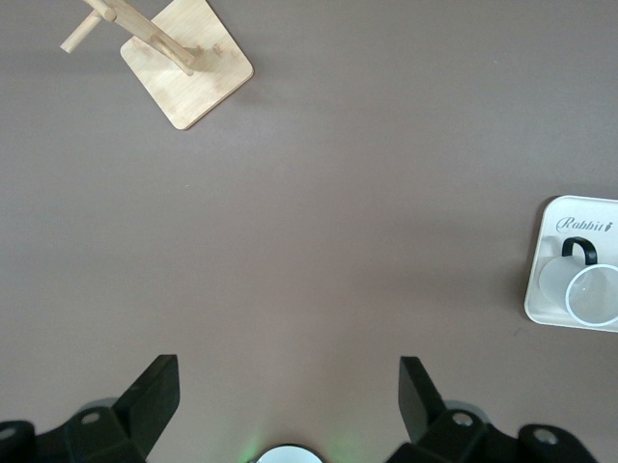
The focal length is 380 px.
The surface at <181, 262> is at a depth of 665 mm.
The surface at <280, 447> is at a depth of 715 mm.
The surface at <69, 292> is at a depth of 688 mm.
The surface at <63, 266> is at a depth of 679 mm.
The surface at <529, 238> is at a depth of 622 mm.
The surface at <470, 55> is at a depth of 579 mm.
In camera coordinates, the surface at <489, 420> has a depth of 683 mm.
From the surface at <529, 238> to the surface at <470, 55> it is 312 mm.
